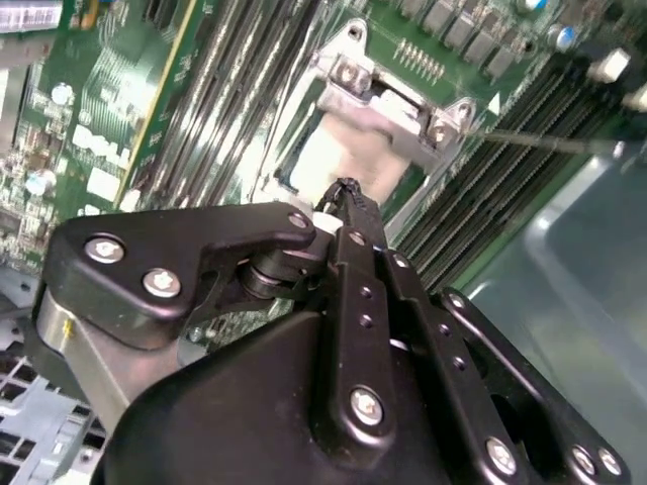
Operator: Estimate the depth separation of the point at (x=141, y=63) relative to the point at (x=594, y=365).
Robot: Roughly 2 centimeters.
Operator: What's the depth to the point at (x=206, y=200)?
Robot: Roughly 19 centimeters.
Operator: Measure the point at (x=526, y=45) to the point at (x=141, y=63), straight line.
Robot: Roughly 16 centimeters.
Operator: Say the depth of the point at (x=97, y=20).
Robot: Roughly 16 centimeters.
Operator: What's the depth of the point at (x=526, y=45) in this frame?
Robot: Roughly 16 centimeters.
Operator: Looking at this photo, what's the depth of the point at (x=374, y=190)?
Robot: Roughly 18 centimeters.
